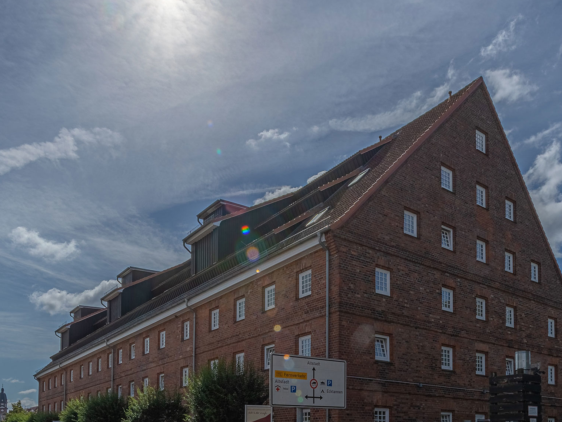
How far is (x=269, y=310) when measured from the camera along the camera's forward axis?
2785 cm

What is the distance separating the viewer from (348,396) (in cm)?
2306

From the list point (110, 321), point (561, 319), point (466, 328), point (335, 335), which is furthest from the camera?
point (110, 321)

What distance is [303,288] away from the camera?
25.8 m

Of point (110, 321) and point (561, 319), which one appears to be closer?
point (561, 319)

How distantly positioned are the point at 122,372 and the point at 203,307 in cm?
1464

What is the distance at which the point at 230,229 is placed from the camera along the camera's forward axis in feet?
120

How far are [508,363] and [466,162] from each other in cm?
911

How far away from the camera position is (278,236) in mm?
30062

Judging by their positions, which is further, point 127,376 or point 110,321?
point 110,321

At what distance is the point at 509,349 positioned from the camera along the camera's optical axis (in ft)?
101

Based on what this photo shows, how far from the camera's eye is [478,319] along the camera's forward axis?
1159 inches

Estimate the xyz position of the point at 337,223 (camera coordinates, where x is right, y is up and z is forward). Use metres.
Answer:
(1.92, -0.44, 23.97)

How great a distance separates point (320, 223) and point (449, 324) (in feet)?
22.5

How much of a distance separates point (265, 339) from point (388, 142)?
1188 centimetres

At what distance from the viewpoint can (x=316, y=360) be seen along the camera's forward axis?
60.1 ft

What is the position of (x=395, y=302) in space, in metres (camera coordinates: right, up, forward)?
(4.22, -3.37, 25.75)

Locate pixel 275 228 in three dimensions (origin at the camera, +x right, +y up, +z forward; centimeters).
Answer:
(-26, -84, 3365)

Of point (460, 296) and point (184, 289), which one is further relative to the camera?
point (184, 289)

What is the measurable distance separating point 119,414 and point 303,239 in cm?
1984

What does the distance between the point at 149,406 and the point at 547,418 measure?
1820 centimetres

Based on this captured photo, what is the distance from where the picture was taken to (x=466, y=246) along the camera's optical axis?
29879 mm

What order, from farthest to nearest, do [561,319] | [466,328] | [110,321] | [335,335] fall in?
[110,321] → [561,319] → [466,328] → [335,335]
